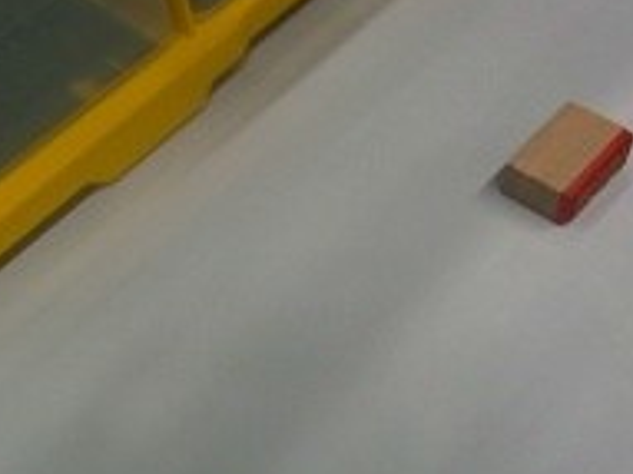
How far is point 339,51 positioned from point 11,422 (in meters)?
0.191

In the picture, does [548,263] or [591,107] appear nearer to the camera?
[548,263]

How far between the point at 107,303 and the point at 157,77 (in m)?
0.086

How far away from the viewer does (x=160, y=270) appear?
0.244 meters

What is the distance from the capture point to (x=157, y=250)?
249 millimetres

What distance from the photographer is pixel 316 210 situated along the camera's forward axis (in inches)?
10.02

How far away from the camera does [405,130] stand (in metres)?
0.273

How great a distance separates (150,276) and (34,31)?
0.087 m

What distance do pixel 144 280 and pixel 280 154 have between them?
70 millimetres

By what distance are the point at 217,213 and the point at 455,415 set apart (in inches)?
4.21

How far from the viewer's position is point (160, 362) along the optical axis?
8.80 inches

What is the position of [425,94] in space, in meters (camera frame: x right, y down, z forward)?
(0.040, -0.054, 0.283)

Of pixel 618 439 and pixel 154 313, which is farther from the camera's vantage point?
pixel 154 313

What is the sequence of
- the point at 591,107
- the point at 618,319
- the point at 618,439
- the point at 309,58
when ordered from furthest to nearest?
the point at 309,58
the point at 591,107
the point at 618,319
the point at 618,439

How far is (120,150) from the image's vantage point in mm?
260

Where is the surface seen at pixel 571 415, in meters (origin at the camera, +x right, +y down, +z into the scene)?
(0.070, 0.050, 0.207)

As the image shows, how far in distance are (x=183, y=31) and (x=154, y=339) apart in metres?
0.118

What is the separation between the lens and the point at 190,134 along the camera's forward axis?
11.03 inches

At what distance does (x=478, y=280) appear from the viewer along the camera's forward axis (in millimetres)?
234

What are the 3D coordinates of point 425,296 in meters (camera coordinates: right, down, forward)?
(0.033, 0.019, 0.232)

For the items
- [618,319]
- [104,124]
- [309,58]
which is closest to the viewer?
[618,319]

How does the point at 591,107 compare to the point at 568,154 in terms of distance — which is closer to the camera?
the point at 568,154

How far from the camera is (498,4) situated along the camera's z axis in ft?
1.014
